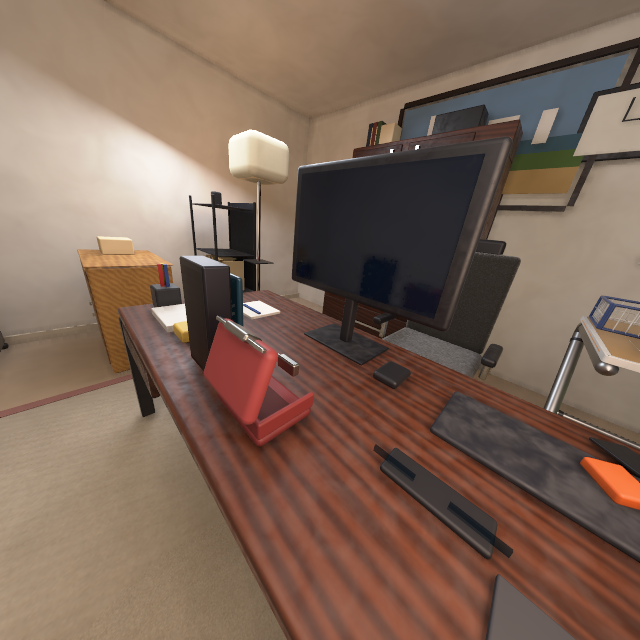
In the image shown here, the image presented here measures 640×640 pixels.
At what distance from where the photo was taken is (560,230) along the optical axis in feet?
6.23

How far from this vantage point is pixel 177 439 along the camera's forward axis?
134.4 cm

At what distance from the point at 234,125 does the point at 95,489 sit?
358.9cm

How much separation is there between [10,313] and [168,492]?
239.5 cm

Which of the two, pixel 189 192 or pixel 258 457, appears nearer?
pixel 258 457

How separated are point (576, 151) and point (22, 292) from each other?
4.73 metres

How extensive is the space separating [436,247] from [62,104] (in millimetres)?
3124

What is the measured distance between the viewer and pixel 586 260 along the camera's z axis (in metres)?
1.83

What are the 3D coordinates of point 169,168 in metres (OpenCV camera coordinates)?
(-1.633, -1.644, 2.460)

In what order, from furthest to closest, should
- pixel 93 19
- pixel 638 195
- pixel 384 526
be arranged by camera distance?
pixel 93 19
pixel 638 195
pixel 384 526

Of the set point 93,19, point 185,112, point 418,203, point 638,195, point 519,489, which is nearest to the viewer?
point 519,489

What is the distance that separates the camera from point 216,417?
2.034 feet

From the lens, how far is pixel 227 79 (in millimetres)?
2567

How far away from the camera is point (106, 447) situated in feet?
4.12

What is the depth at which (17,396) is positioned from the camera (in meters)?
1.52

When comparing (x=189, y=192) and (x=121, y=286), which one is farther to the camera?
(x=189, y=192)

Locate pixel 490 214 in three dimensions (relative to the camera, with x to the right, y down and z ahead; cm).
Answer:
(151.6, -93.8, 201.7)

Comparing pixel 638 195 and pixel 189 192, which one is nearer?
pixel 638 195

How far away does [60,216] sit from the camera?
2036 millimetres

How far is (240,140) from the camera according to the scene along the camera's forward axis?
191.9 centimetres

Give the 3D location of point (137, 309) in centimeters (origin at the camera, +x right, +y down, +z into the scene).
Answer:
(-99.4, -5.7, 123.5)

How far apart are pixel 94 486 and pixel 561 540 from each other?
1701mm

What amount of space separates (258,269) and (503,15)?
105.86 inches
